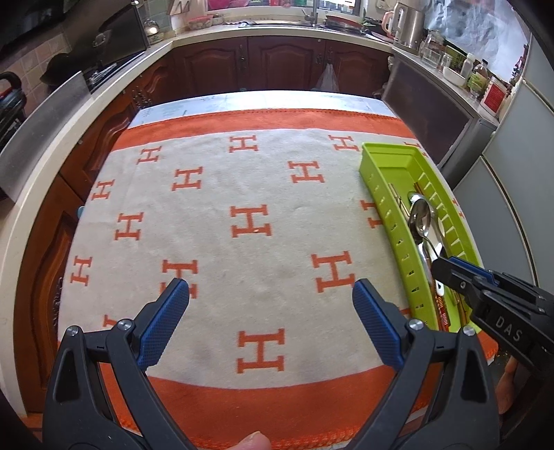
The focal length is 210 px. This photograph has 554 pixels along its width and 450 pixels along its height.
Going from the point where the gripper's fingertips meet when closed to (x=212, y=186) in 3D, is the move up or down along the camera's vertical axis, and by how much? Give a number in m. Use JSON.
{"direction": "up", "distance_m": 0.079}

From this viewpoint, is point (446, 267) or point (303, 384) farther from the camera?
point (303, 384)

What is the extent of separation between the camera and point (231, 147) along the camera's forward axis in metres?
0.332

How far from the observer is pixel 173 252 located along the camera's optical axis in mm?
235

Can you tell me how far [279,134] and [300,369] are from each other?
346 millimetres

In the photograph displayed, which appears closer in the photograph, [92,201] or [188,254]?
[188,254]

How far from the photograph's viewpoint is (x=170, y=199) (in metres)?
0.276

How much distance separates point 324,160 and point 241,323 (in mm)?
259

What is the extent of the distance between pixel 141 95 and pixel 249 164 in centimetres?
57.9

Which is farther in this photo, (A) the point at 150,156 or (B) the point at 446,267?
(A) the point at 150,156

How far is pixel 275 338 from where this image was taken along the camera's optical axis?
18.7cm

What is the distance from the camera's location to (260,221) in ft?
0.852

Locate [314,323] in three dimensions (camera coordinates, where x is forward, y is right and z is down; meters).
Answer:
(0.196, 0.044, 0.108)

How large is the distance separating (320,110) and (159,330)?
45.1cm

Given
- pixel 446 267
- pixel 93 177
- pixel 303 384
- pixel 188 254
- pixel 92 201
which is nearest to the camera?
pixel 446 267

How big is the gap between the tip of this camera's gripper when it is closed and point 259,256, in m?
0.106

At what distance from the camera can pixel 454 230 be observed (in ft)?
0.721

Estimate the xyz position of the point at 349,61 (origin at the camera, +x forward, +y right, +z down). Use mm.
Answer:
(801, 390, -778)

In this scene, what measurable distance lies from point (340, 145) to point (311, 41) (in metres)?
0.789

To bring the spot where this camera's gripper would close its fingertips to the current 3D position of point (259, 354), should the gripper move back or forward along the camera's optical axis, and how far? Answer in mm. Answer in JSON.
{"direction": "forward", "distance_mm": 48}

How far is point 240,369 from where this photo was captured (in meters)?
0.168

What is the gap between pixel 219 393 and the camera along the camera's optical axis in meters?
0.152

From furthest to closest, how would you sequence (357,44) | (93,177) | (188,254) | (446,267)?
1. (357,44)
2. (93,177)
3. (188,254)
4. (446,267)

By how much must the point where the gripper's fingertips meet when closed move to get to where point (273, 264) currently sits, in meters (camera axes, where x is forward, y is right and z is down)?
(0.099, 0.003, 0.017)

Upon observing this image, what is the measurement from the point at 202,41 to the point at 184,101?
0.564m

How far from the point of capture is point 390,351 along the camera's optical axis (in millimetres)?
63

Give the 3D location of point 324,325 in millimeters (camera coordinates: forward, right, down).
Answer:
(194, 55, 111)
